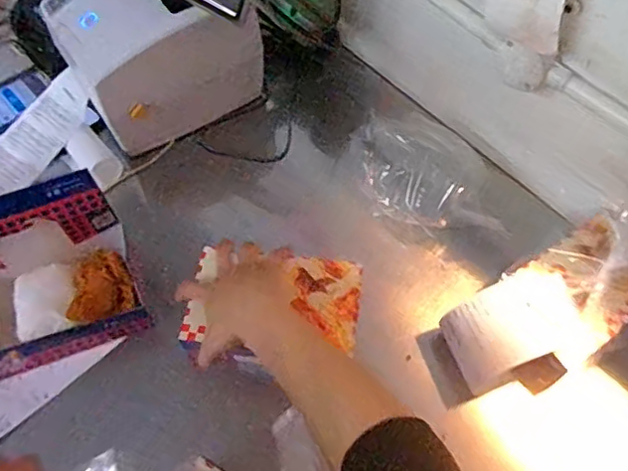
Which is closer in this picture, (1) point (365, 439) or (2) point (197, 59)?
(1) point (365, 439)

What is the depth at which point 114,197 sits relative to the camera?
2.524ft

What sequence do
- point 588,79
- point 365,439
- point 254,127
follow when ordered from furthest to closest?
point 254,127
point 588,79
point 365,439

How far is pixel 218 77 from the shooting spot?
2.491 ft

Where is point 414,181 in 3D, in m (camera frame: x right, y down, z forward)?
(0.119, -0.064, 0.681)

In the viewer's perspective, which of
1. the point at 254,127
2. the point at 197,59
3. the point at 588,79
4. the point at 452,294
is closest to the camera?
the point at 588,79

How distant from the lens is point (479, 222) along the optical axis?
2.122 ft

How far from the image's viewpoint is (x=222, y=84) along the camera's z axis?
0.770 meters

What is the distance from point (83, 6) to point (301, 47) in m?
0.279

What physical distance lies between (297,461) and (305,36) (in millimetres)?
555

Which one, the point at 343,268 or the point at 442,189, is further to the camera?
the point at 442,189

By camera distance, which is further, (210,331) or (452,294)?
(452,294)

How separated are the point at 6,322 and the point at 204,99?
1.156ft

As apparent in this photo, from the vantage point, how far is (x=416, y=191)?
0.681 m

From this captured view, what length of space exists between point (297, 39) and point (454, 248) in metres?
0.364

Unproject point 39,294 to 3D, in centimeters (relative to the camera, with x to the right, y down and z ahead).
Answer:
(-28.8, 6.2, 63.0)

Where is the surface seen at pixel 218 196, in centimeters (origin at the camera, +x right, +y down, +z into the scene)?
(-13.9, -5.8, 85.9)

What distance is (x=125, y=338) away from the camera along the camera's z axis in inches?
25.13

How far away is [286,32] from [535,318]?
19.50 inches

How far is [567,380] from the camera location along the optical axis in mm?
613

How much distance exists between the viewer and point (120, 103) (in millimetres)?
696

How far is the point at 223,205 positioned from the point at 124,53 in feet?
0.883

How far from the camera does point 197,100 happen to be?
767mm
